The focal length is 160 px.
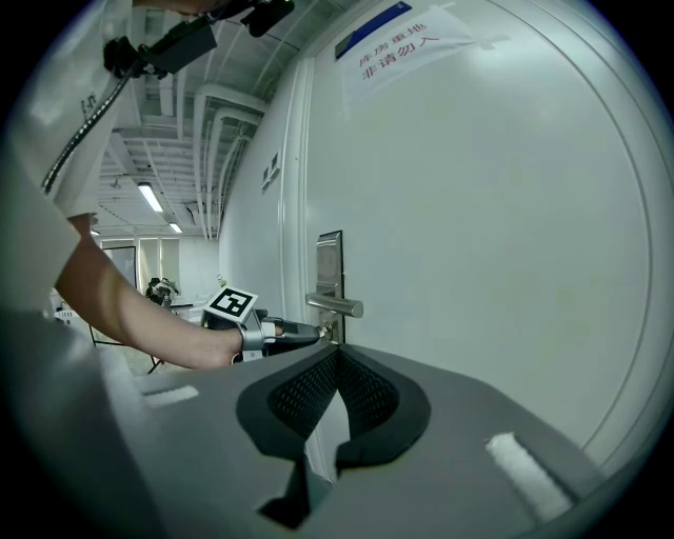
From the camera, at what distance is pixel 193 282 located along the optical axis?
133.90 inches

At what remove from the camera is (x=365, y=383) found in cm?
7.4

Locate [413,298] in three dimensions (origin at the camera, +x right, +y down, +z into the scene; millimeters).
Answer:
(99, 41, 196)

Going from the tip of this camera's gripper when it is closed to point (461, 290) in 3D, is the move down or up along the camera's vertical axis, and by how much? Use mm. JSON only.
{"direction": "up", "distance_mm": 28}

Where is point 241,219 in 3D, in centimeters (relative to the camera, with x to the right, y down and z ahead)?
(-73.8, -36.7, 107.6)

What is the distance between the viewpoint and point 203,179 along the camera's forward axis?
4.876 ft

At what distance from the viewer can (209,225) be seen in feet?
9.396

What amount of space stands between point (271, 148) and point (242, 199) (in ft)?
2.088

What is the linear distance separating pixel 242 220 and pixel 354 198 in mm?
1076

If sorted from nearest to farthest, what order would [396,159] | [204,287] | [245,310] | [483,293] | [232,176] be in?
[483,293], [396,159], [245,310], [232,176], [204,287]

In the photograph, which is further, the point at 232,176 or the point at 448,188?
the point at 232,176

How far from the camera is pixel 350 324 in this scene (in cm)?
28.7

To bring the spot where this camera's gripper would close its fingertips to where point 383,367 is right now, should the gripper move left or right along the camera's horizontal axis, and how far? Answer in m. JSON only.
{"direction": "right", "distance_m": 0.031}

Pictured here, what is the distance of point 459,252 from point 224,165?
2019 millimetres

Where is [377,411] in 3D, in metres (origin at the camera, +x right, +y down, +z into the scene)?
(0.020, 0.073, 0.063)

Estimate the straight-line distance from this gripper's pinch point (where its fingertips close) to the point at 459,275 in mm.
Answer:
155

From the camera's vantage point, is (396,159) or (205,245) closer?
(396,159)

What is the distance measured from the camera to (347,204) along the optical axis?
0.913ft

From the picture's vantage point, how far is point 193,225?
3.047 m

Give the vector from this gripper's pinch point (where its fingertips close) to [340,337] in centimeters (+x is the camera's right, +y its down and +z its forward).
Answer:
(1.2, 8.6, 19.3)

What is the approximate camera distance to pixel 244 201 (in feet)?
3.285

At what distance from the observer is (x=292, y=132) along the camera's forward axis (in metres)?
0.406

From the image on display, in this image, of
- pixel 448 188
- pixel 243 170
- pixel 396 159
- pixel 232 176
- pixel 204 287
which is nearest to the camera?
pixel 448 188

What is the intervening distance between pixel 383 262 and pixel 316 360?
0.176 m

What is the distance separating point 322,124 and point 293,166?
14.2 cm

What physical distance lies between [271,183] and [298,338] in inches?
23.93
